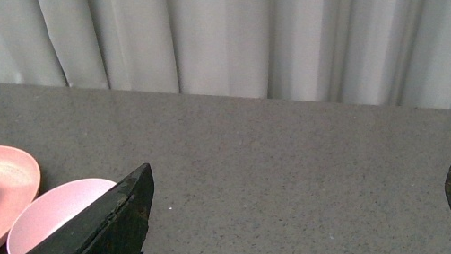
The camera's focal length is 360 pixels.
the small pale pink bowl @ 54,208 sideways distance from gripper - left by 26 cm
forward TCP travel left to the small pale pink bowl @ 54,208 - 22 cm
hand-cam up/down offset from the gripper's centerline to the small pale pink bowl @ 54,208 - down by 26 cm
